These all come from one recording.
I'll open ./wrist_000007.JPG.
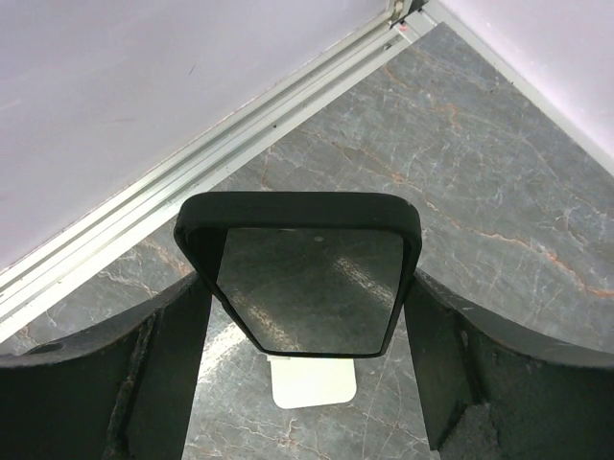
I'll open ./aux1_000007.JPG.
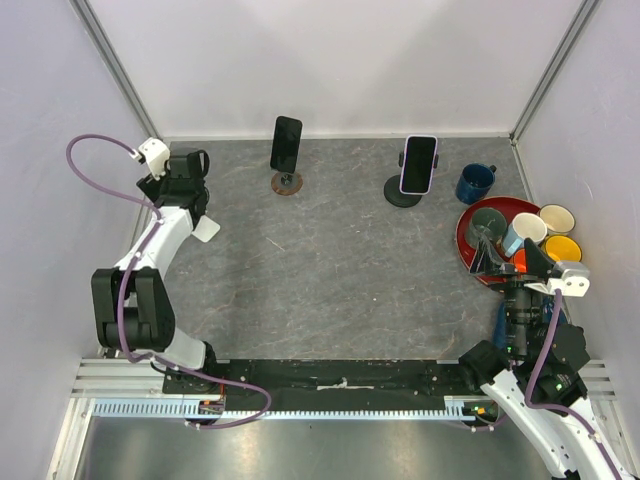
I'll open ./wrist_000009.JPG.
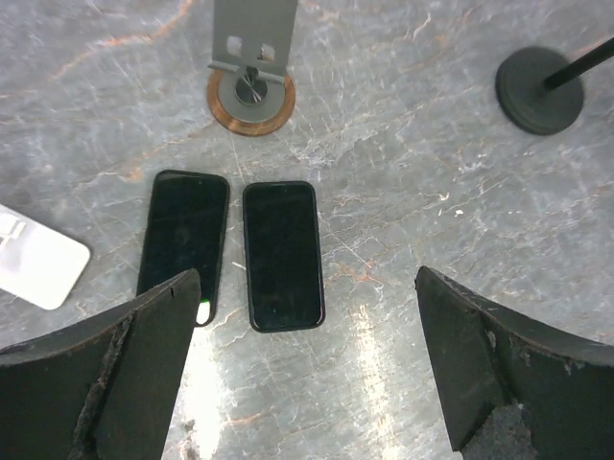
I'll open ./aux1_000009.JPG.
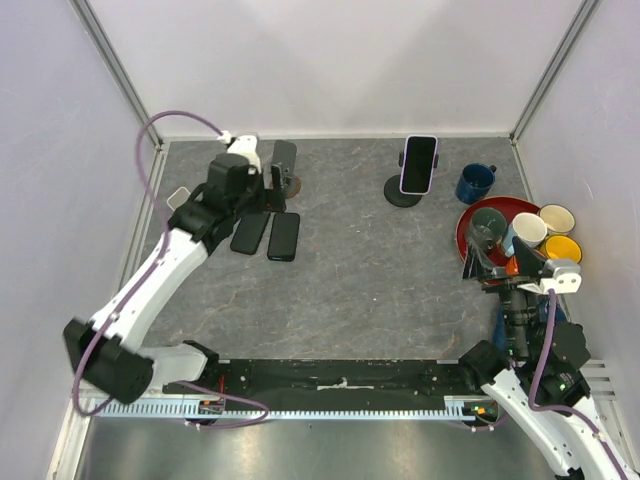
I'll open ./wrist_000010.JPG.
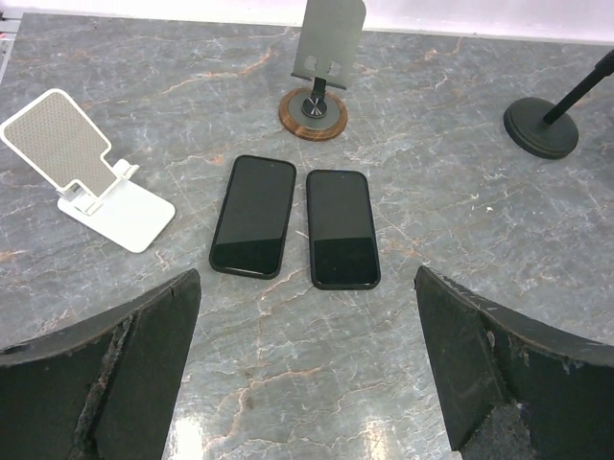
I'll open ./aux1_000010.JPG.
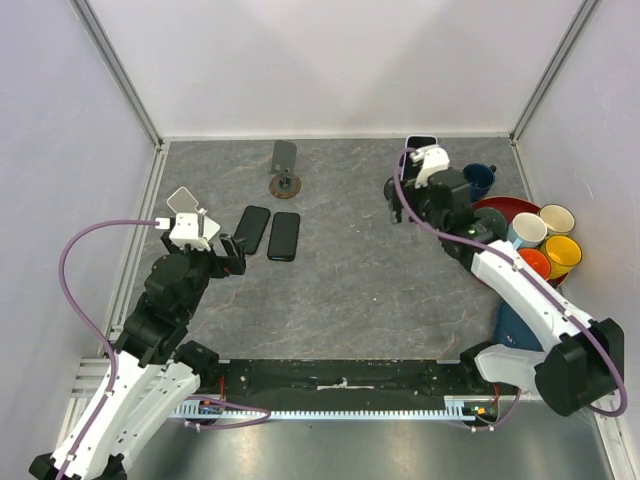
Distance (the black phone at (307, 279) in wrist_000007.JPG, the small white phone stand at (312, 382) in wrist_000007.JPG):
19.1 centimetres
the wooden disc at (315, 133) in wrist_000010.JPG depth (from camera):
48.9 centimetres
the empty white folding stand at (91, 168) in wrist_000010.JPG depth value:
35.0 centimetres
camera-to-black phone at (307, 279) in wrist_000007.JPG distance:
13.2 centimetres
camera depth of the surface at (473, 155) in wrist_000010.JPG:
52.3 centimetres
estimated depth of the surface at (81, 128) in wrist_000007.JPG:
28.3 centimetres
